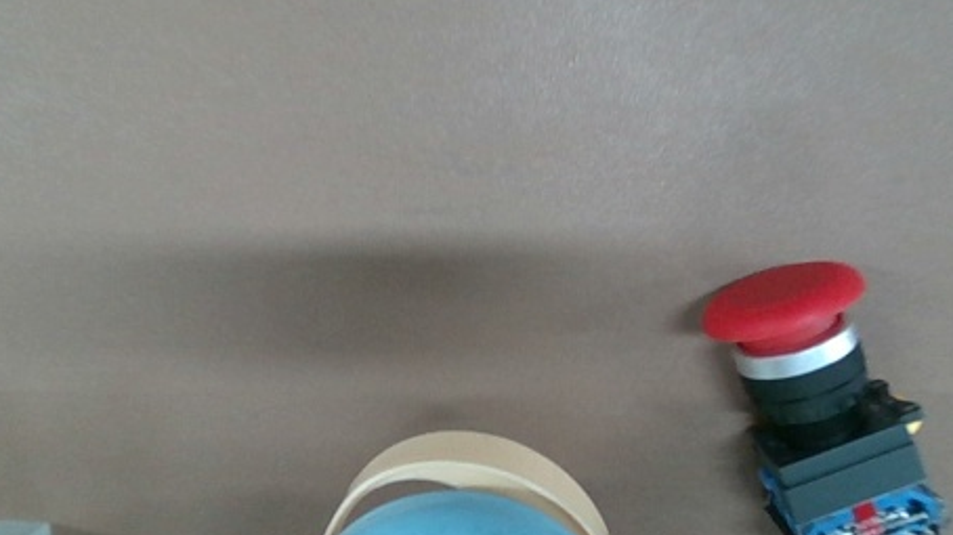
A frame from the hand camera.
the red-capped button length:
3.6 centimetres
